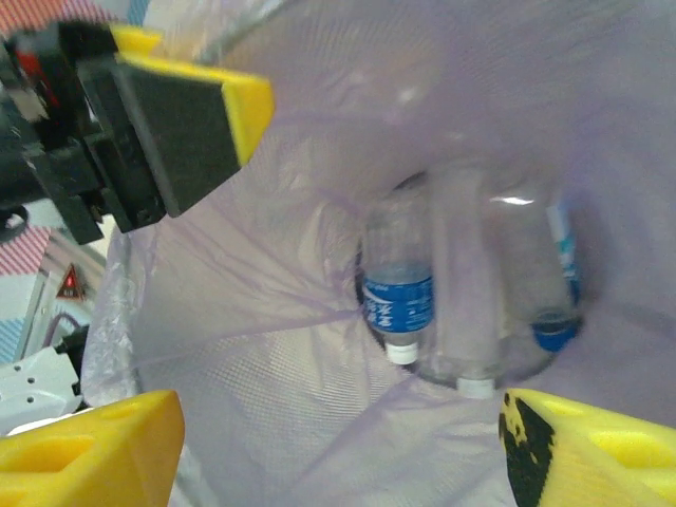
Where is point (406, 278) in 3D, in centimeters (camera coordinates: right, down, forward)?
(6.7, 2.1, 37.9)

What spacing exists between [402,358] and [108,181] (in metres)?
0.325

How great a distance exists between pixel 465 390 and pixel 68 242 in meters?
0.639

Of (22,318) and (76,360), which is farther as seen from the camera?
(22,318)

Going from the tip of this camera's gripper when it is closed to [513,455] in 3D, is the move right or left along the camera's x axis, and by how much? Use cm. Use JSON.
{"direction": "right", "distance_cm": 3.6}

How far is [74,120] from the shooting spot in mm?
151

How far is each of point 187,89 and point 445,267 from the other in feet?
0.906

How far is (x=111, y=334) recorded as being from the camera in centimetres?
19.9

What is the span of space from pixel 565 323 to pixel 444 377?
12.5 centimetres

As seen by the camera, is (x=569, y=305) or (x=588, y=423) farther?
(x=569, y=305)

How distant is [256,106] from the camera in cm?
17.2

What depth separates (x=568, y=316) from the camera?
1.109ft

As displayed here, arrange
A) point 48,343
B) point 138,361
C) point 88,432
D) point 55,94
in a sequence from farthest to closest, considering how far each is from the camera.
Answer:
point 48,343
point 138,361
point 55,94
point 88,432

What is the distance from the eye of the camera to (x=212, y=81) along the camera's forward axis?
0.502ft

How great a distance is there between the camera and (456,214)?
360 mm

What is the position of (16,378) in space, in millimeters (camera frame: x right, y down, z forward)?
(-301, 118, 390)

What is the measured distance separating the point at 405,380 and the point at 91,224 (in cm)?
33.1

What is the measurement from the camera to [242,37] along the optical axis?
175 mm

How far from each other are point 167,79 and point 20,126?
0.174ft

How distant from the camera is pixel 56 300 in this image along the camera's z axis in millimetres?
679

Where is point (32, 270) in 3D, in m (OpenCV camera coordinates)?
(-0.507, 0.027, 0.693)

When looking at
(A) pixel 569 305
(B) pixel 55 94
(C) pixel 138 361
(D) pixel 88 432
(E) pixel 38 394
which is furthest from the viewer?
(E) pixel 38 394

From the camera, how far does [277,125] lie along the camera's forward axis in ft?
0.772

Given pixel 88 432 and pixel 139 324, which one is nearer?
pixel 88 432

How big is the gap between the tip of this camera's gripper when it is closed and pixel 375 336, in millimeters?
326

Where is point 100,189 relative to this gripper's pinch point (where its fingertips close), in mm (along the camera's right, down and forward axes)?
(-91, -60, 66)

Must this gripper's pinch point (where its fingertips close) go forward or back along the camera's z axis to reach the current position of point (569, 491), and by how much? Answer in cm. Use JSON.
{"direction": "back", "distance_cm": 2.6}
